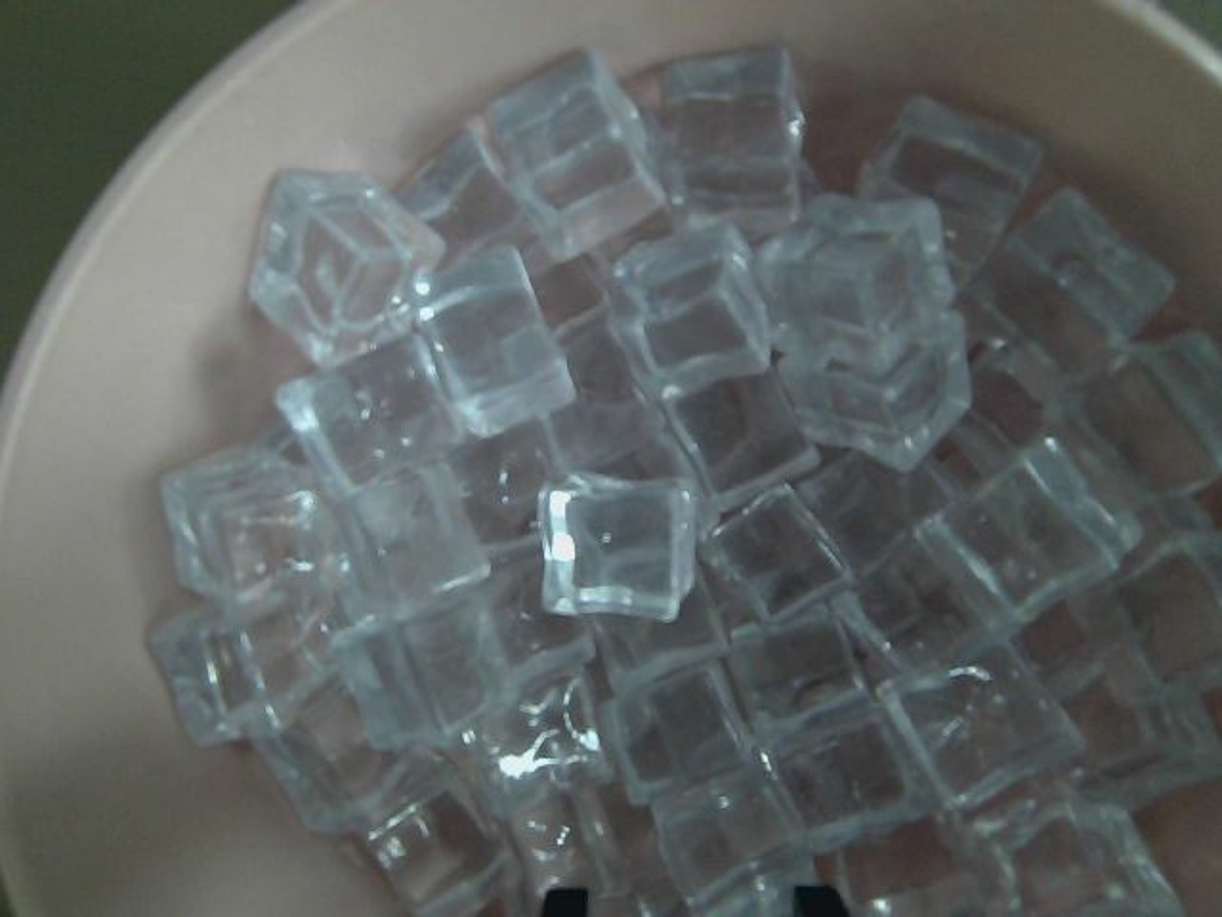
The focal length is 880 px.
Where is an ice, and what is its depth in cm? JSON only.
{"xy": [346, 256], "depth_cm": 14.1}
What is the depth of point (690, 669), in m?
0.17
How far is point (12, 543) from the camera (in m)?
0.12
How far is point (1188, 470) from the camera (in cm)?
13.6
